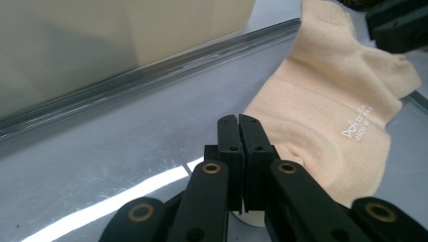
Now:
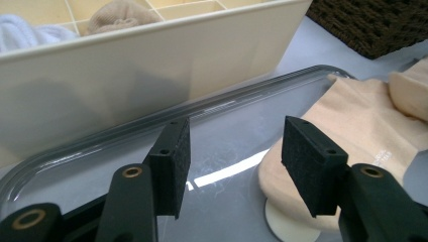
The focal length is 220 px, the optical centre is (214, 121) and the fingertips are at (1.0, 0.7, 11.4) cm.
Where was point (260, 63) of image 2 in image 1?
[223, 18]
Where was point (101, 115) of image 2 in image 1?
[17, 85]
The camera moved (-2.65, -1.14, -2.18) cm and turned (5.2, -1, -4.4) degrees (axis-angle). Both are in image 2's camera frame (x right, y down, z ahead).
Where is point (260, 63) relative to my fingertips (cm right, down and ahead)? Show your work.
Match in image 1: (223, 18)
Lens distortion: small
Corrected for the turn = (223, 18) rotated by (-5.2, 1, 4.4) degrees = (233, 42)
Shift in x = 233 − 260 = -27 px
Pixels from centre = 233 − 214 = 19 px
Depth = (focal length × move right − pixels from centre × move ahead) ÷ shift = (220 × (-2.65) − 19 × (-2.18)) ÷ (-27) = (-583 − (-41.42)) ÷ (-27) = -541.58 ÷ (-27) = 20.1 cm
Right of the camera = (x − centre x) × depth ÷ focal length = (260 − 214) × 20.1 ÷ 220 = 4.2 cm
Down from the camera = (y − centre y) × depth ÷ focal length = (63 − 121) × 20.1 ÷ 220 = -5.3 cm
Offset = (right, down, depth) − fingertips = (4.2, -5.3, 20.1) − (1.0, 0.7, 11.4) = (3.2, -6.0, 8.7) cm
Between the fingers? no
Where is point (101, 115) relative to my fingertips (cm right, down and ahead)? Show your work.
Match in image 1: (17, 85)
Lens distortion: small
Corrected for the turn = (17, 85) rotated by (-5.2, 1, 4.4) degrees = (29, 91)
Shift in x = 29 − 101 = -72 px
Pixels from centre = 29 − 214 = -185 px
Depth = (focal length × move right − pixels from centre × move ahead) ÷ shift = (220 × (-2.65) − (-185) × (-2.18)) ÷ (-72) = (-583 − 403.3) ÷ (-72) = -986.3 ÷ (-72) = 13.7 cm
Right of the camera = (x − centre x) × depth ÷ focal length = (101 − 214) × 13.7 ÷ 220 = -7.0 cm
Down from the camera = (y − centre y) × depth ÷ focal length = (115 − 121) × 13.7 ÷ 220 = -0.4 cm
Offset = (right, down, depth) − fingertips = (-7.0, -0.4, 13.7) − (1.0, 0.7, 11.4) = (-8.0, -1.1, 2.3) cm
Between the fingers? no
